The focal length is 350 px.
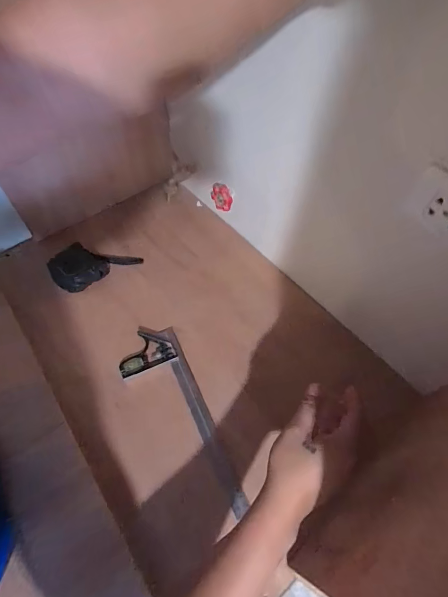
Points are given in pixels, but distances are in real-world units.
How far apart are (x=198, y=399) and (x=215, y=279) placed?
24.0 centimetres

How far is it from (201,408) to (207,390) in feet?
0.103

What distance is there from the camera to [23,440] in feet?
1.646

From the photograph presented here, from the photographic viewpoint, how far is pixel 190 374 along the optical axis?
1.894 feet

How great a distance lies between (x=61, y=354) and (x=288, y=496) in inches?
16.74

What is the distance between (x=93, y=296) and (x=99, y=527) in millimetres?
369

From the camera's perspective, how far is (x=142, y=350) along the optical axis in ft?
1.953

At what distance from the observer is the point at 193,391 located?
0.566m

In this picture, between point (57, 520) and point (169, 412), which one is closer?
point (57, 520)

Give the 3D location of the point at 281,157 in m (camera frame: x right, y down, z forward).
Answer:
(0.097, -0.240, 0.593)

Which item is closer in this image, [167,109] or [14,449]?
[14,449]

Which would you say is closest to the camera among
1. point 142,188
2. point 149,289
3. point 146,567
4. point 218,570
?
point 218,570

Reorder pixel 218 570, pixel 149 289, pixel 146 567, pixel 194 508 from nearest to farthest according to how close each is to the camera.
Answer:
pixel 218 570 → pixel 146 567 → pixel 194 508 → pixel 149 289

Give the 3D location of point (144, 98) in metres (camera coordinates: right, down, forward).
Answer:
(-0.065, -0.164, 0.287)

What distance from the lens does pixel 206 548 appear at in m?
0.441

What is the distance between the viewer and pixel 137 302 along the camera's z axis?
65.3 cm

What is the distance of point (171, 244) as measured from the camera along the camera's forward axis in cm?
72.5

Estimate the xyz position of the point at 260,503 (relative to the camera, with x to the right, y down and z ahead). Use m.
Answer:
(0.037, 0.207, 0.354)

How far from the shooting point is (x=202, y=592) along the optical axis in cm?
31.9

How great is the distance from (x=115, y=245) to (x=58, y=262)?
11.7cm

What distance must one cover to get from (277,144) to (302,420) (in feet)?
1.427

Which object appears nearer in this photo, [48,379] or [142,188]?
[48,379]

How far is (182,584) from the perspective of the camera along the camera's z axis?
1.345 ft
